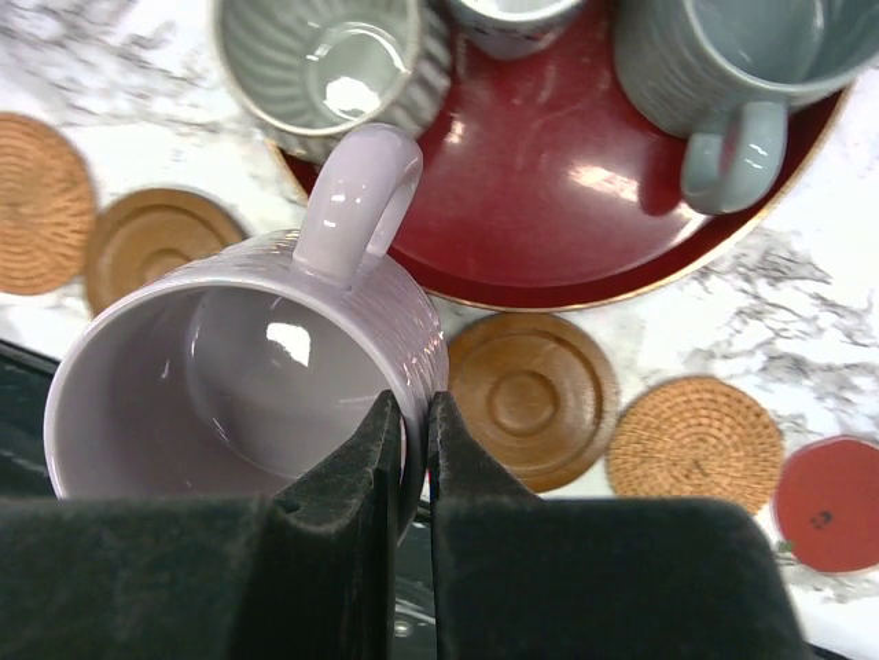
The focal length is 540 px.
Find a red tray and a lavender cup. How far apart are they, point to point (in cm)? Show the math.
Red tray: pixel (550, 180), depth ≈ 29.1 cm
Lavender cup: pixel (247, 370), depth ≈ 17.8 cm
Difference across the image ≈ 15.5 cm
Depth difference = 29.1 - 17.8 = 11.3 cm
Straight-line distance = sqrt(difference across the image^2 + depth difference^2) = sqrt(15.5^2 + 11.3^2) = 19.2 cm
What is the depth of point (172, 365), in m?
0.167
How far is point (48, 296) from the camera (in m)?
0.335
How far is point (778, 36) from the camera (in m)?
0.262
